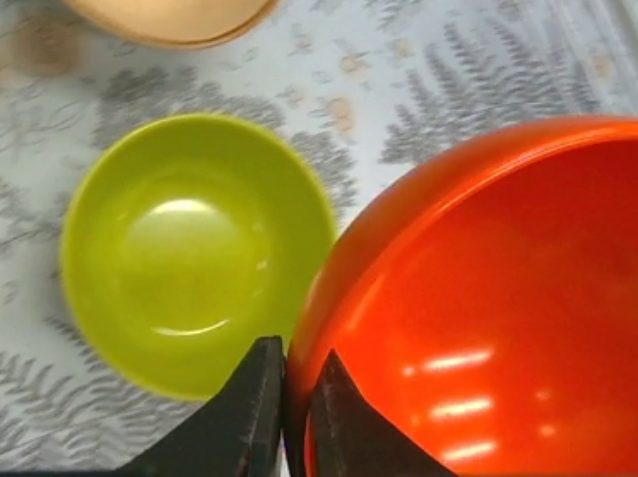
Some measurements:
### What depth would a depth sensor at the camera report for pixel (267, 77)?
approximately 0.331 m

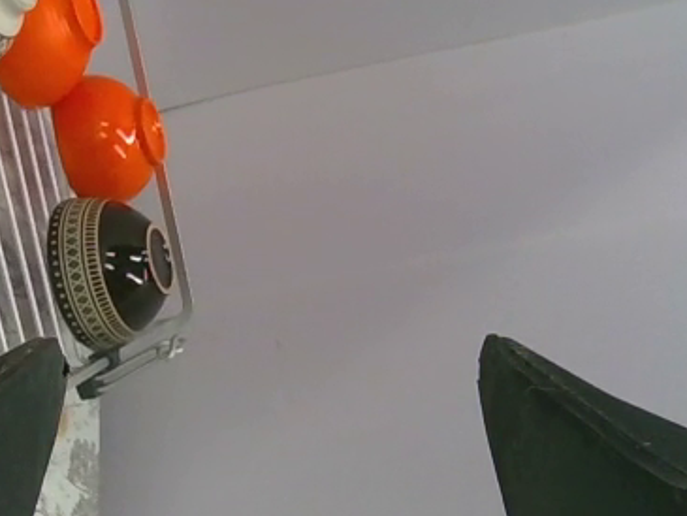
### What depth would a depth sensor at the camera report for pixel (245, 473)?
approximately 0.631 m

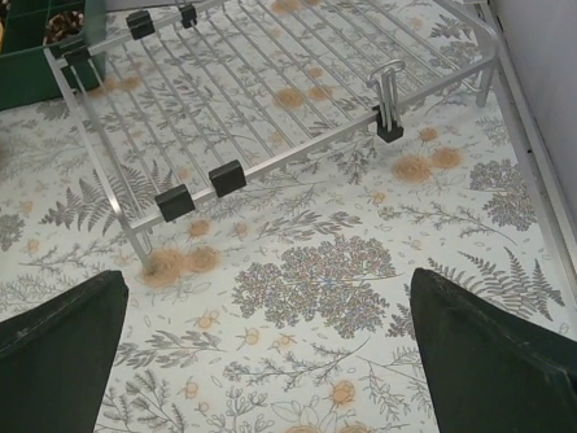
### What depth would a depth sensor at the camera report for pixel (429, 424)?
approximately 0.400 m

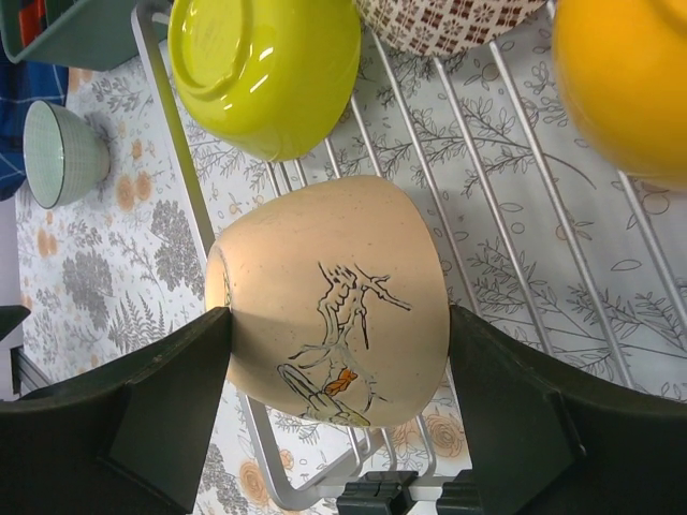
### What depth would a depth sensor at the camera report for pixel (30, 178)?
approximately 0.469 m

